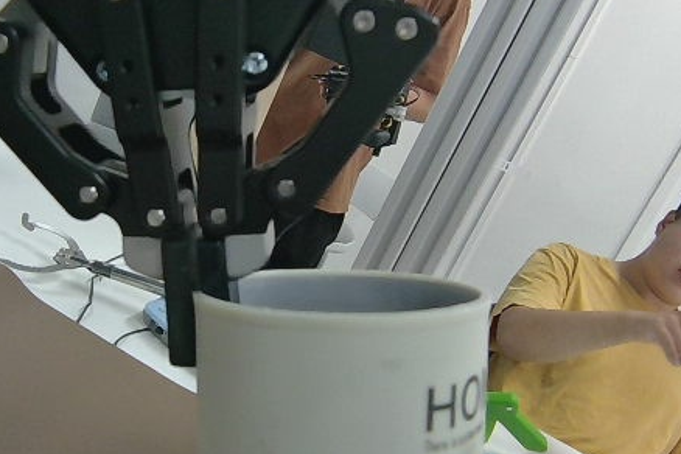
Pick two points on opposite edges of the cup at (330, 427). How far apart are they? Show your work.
Physical size ≈ 6.9 cm
Endpoints: (199, 427), (482, 427)
Size in pixels = 482 − 199 = 283 px
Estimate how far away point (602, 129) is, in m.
2.276
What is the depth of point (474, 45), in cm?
53.7
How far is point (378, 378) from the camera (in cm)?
15.7
